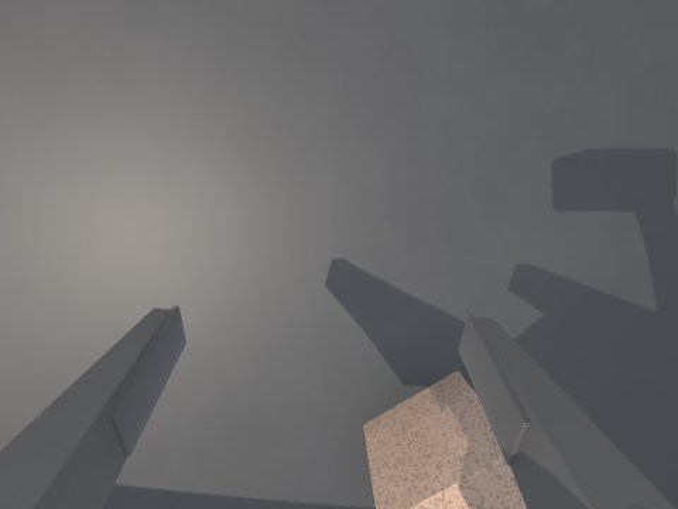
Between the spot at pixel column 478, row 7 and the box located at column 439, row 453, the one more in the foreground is the box located at column 439, row 453.
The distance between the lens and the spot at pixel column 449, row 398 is 19.9 centimetres.
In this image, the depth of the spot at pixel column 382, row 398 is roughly 22.0 centimetres.
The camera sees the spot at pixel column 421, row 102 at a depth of 20.2 centimetres.
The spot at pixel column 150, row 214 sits 20.6 centimetres from the camera.
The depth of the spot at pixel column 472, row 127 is 20.4 centimetres.
